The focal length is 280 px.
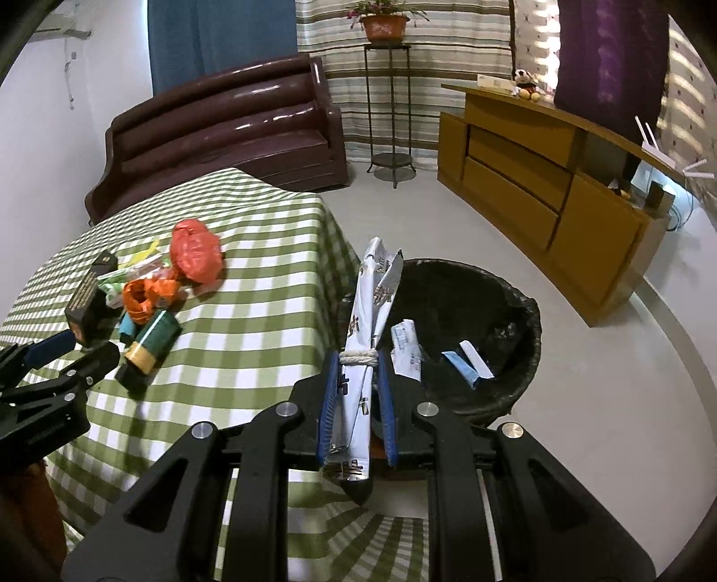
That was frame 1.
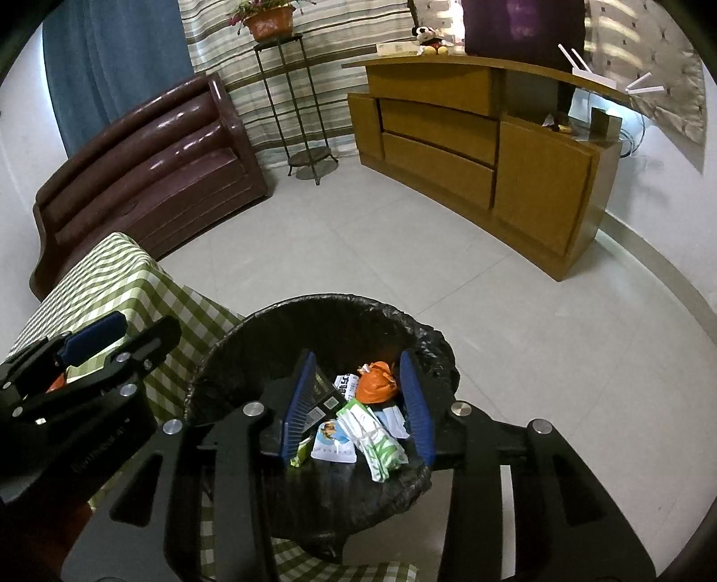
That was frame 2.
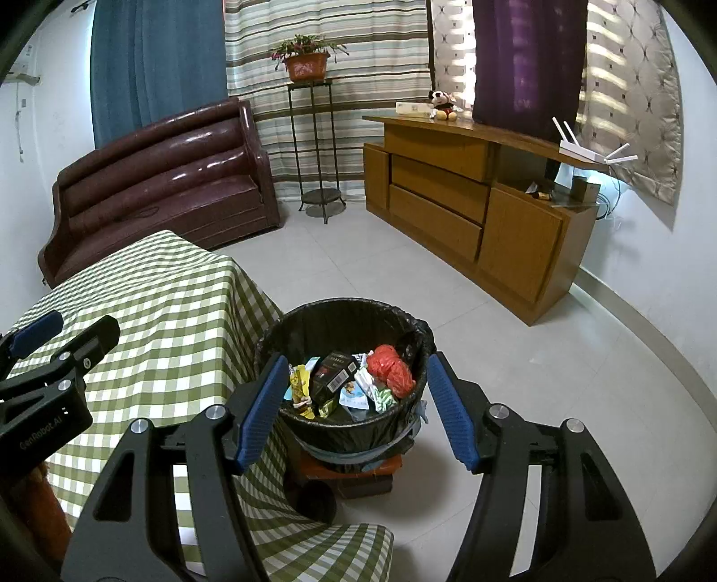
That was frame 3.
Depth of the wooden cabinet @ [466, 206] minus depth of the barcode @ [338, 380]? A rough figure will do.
27 inches.
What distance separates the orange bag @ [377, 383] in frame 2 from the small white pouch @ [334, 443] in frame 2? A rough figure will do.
3 inches.
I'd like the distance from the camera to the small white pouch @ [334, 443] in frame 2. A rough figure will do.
9 inches.
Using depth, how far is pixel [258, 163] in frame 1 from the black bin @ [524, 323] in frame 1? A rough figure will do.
63 inches.
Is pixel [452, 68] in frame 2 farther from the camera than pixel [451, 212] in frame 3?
No.
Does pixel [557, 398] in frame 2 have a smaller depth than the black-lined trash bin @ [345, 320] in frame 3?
No.
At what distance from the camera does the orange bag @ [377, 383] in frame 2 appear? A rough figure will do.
10 inches.
